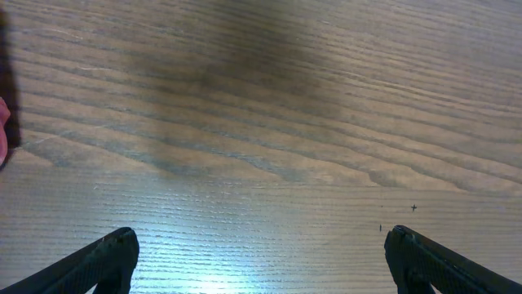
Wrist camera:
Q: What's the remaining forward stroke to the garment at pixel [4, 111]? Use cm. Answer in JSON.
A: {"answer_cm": 8.5}
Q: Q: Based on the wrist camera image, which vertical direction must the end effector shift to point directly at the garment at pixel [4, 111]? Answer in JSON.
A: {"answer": "up"}
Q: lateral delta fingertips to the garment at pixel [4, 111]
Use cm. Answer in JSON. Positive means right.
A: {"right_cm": -16.0}
